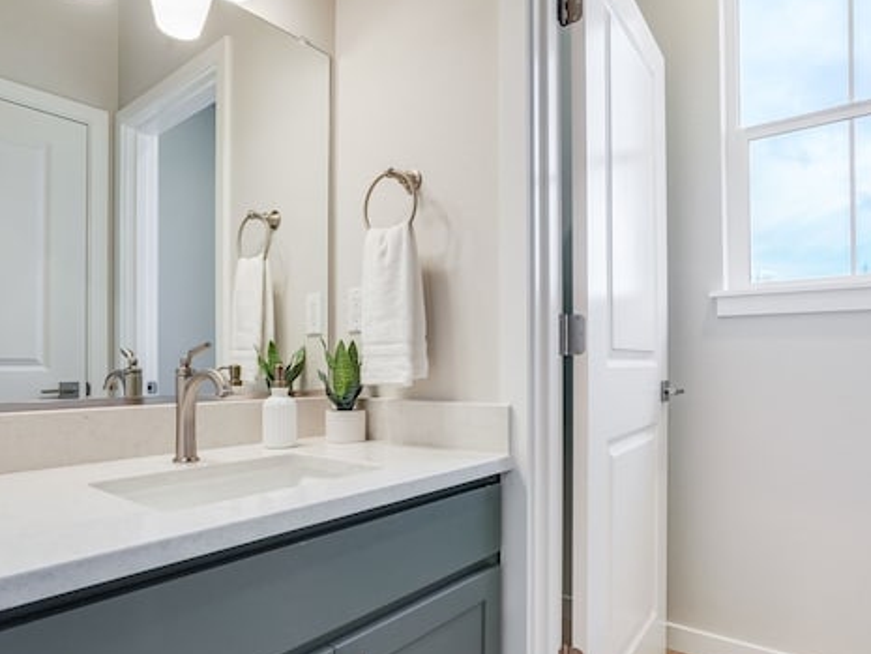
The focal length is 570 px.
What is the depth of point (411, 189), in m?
1.340
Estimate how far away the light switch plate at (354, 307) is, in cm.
149.2
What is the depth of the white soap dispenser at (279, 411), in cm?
125.8
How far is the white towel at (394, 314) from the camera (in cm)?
127.4
